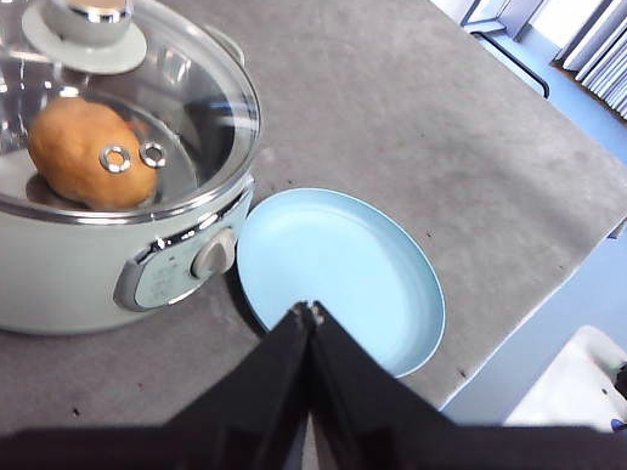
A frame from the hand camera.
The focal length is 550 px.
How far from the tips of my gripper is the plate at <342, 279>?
about 0.374 meters
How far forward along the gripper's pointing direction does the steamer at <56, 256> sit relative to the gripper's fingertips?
about 0.157 meters
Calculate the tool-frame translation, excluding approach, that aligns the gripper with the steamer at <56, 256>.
left by 0.136 meters, down by 0.058 meters
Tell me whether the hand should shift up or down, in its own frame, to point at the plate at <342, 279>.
down
